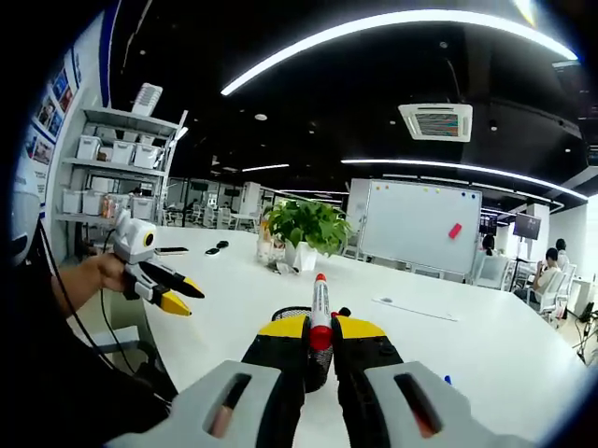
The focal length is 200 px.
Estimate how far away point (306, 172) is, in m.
5.426
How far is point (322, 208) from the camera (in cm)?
84.0
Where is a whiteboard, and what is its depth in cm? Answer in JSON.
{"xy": [412, 218], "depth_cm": 129.8}
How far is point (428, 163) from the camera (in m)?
3.484
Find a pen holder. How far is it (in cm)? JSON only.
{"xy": [319, 359], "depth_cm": 19.3}
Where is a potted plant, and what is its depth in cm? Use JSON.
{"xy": [312, 228], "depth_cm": 75.7}
